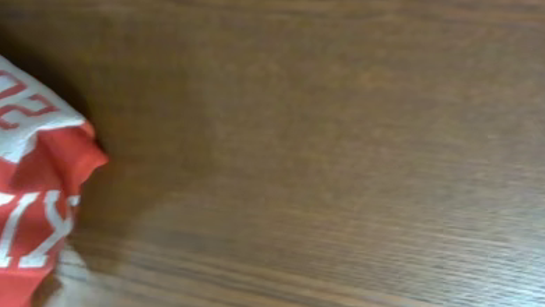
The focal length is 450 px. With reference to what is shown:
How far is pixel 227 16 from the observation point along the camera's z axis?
22.6cm

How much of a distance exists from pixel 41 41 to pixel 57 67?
0.054 feet

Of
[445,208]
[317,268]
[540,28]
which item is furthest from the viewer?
[317,268]

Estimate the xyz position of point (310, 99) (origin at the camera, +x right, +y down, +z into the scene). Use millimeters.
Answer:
(18, -26, 226)

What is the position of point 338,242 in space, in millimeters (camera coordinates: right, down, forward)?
(35, 47, 237)

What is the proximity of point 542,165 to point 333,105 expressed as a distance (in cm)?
9.9

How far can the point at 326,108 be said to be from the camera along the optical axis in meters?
0.225

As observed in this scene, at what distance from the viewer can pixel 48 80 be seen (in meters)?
0.254

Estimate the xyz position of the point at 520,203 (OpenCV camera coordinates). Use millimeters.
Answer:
(117, 24, 214)

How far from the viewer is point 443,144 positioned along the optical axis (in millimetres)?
216

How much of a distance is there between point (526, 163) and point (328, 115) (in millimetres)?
94

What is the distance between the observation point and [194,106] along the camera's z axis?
0.239 metres

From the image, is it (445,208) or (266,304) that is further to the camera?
(266,304)

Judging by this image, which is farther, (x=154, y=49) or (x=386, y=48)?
(x=154, y=49)

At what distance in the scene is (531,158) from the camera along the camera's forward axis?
210mm

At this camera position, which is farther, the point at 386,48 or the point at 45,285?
the point at 45,285

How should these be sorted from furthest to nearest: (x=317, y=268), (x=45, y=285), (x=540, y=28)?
(x=45, y=285), (x=317, y=268), (x=540, y=28)

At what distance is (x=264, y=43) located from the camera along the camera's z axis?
0.739ft

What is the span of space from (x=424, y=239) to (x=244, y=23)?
5.49 inches

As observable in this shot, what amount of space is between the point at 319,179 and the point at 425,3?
0.094 m

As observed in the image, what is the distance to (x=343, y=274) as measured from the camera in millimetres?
240

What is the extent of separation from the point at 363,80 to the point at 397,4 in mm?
36

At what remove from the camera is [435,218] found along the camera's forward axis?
0.734 ft
